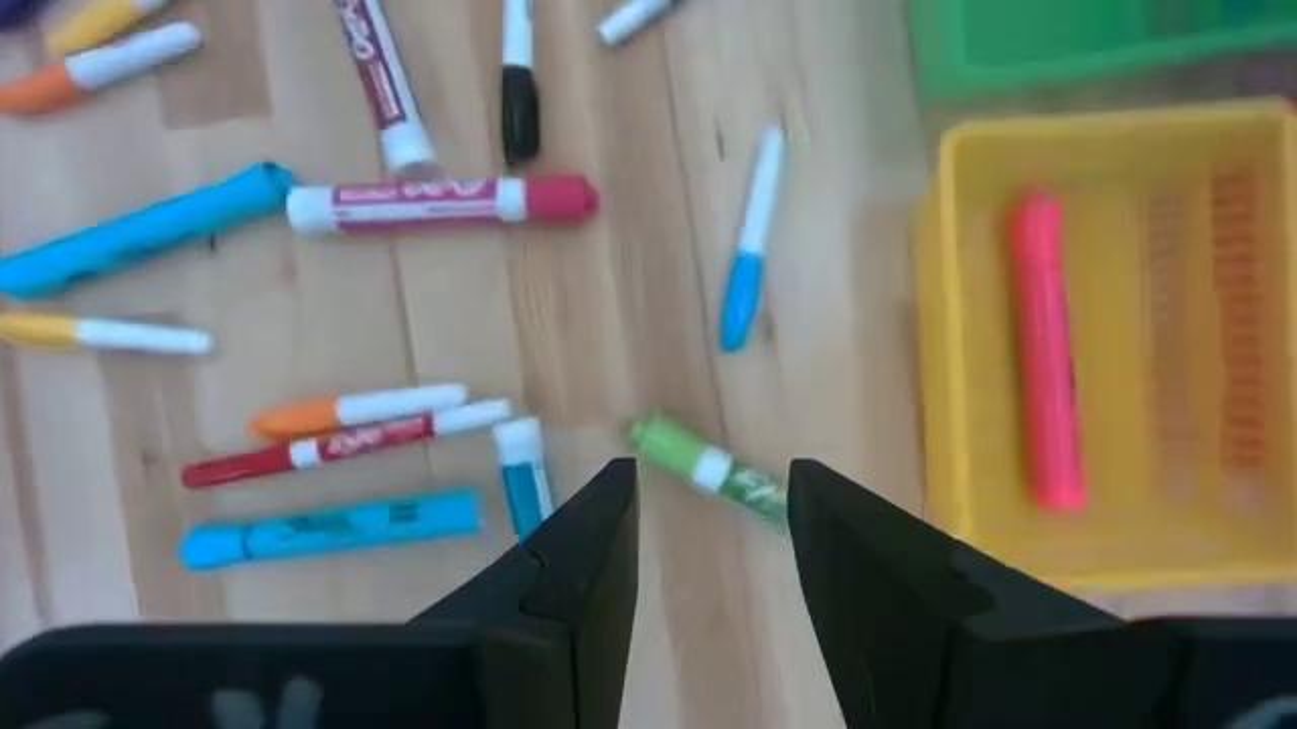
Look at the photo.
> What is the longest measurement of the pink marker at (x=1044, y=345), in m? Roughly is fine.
~0.12 metres
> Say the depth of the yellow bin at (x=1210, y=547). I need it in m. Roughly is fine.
~0.23 metres
